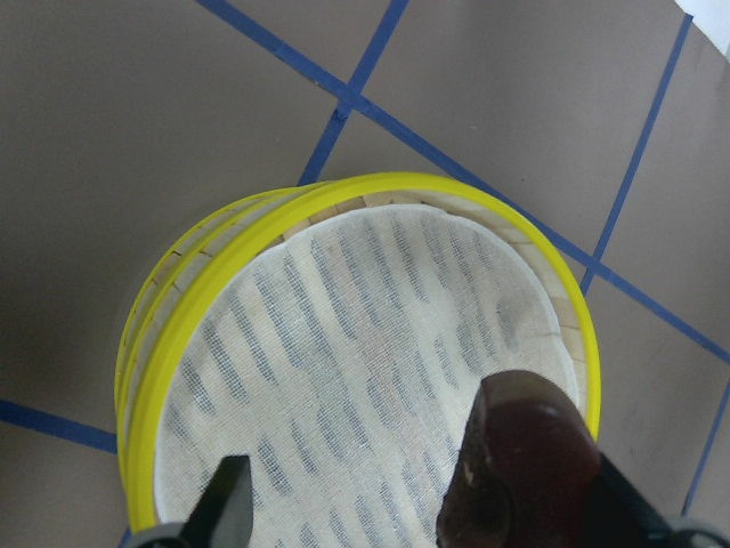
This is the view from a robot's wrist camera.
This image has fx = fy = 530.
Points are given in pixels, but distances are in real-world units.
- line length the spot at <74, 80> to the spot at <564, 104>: 32.5 centimetres
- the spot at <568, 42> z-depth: 39.5 centimetres
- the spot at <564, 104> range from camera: 39.8 centimetres
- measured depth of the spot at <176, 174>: 28.5 centimetres
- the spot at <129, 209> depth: 27.7 centimetres
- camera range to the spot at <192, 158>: 28.8 centimetres
